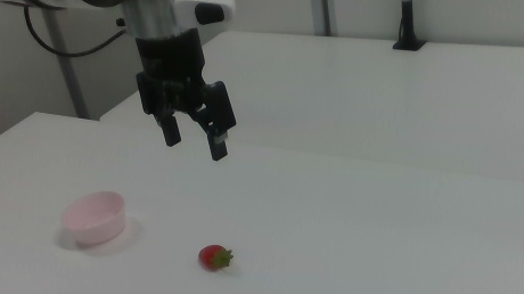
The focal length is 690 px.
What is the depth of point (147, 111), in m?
0.924
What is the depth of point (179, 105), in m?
0.873
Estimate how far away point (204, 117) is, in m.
0.855
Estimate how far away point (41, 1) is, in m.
0.733
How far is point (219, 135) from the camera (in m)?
0.863
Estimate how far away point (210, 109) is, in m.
0.834
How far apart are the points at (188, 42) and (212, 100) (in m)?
0.074
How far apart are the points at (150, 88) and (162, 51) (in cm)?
10.3
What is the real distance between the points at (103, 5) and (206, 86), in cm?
16.5
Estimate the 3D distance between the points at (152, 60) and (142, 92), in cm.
10.0
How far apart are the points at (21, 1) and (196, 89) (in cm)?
21.4
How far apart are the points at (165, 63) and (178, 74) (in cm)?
2.0
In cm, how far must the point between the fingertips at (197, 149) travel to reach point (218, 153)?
5.2
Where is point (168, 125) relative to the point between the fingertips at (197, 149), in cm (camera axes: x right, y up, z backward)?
-4.1, 3.3, -0.9
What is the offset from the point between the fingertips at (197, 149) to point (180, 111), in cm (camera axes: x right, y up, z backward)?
-1.5, 4.7, 3.9
